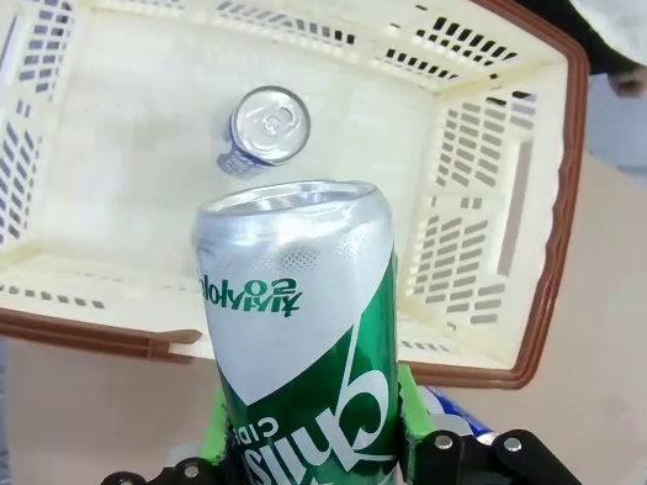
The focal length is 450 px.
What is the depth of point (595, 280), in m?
0.542
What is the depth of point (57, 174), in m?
0.357
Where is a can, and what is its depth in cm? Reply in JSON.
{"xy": [296, 257], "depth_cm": 9.2}
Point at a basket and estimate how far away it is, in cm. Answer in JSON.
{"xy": [93, 88], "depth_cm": 35.2}
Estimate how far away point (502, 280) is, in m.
0.310
